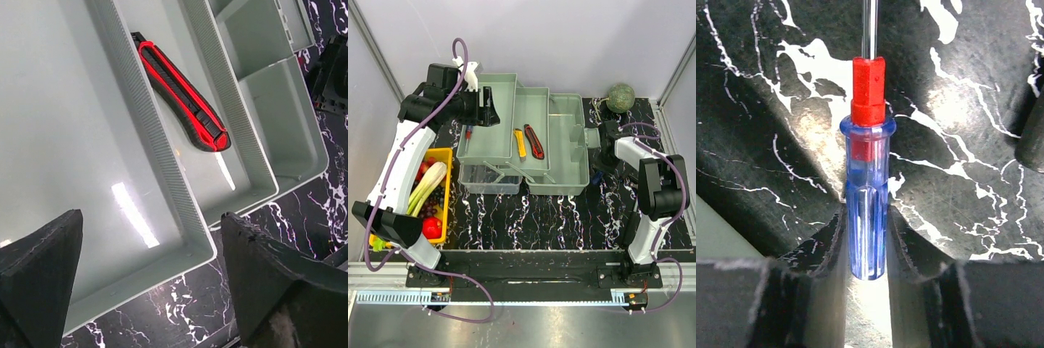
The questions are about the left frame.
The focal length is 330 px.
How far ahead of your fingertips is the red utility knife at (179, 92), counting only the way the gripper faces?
Around 20.9 cm to go.
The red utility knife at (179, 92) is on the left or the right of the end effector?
Right for the red utility knife at (179, 92).
